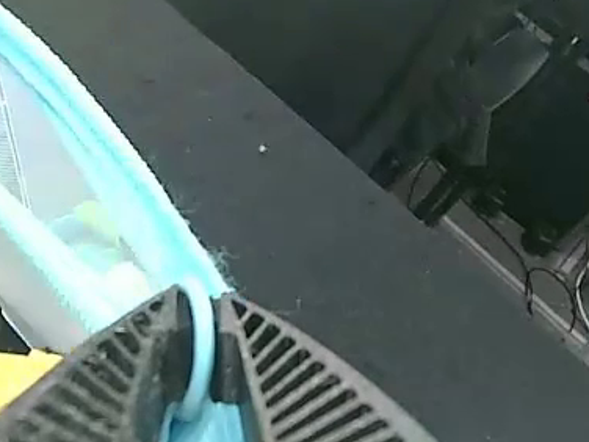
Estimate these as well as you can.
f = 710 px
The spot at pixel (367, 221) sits 0.470 metres from the camera.
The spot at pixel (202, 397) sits 0.127 metres from the camera.
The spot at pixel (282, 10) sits 0.699 metres from the camera.
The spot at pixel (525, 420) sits 0.421 metres from the camera.
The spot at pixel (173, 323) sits 0.120 metres from the camera.
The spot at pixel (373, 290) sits 0.434 metres from the camera.
